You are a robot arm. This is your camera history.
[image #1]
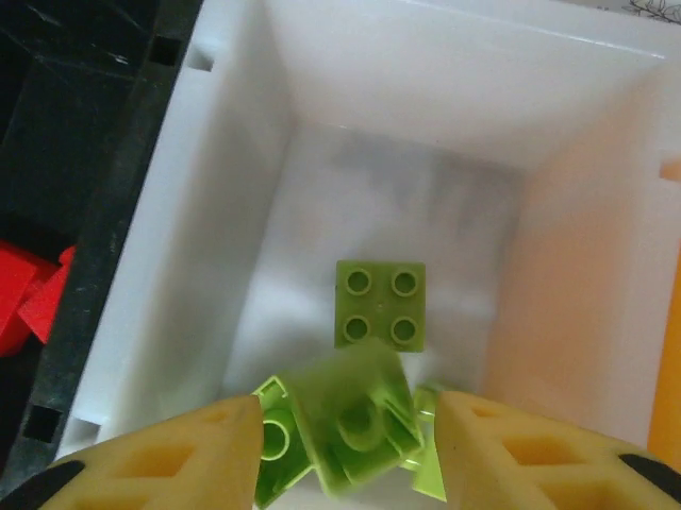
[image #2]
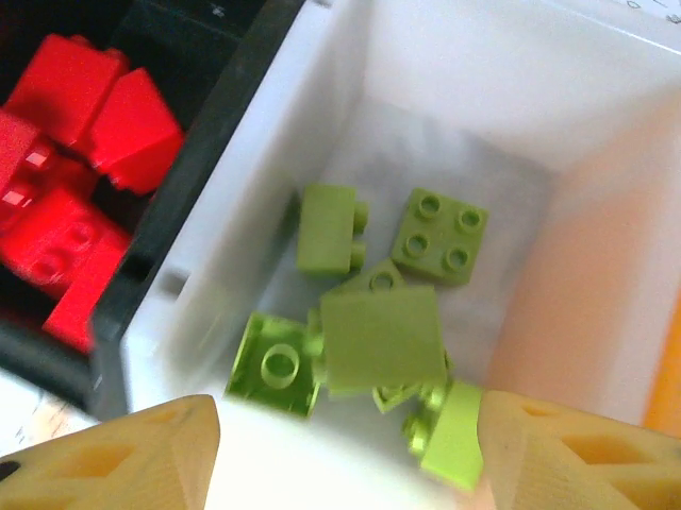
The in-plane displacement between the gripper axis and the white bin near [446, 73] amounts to 4.0 centimetres to the right and 6.7 centimetres up.
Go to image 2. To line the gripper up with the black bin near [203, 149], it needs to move 3.7 centimetres to the left.
